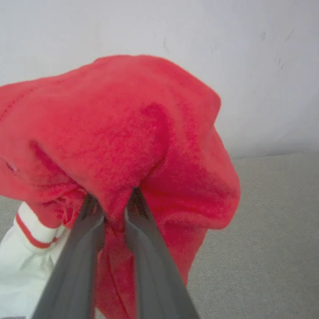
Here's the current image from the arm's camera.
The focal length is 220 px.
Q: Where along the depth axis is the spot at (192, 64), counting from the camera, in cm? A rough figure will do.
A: The camera is 44 centimetres from the spot at (192, 64).
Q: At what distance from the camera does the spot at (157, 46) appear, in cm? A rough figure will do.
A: That's 39 centimetres.
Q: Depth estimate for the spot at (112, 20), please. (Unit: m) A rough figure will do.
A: It's about 0.34 metres away.
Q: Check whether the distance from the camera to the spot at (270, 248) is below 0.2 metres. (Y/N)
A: N
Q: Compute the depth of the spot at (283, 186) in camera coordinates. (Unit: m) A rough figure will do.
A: That's 0.59 metres.
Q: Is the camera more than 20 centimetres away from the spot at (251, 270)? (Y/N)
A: Y
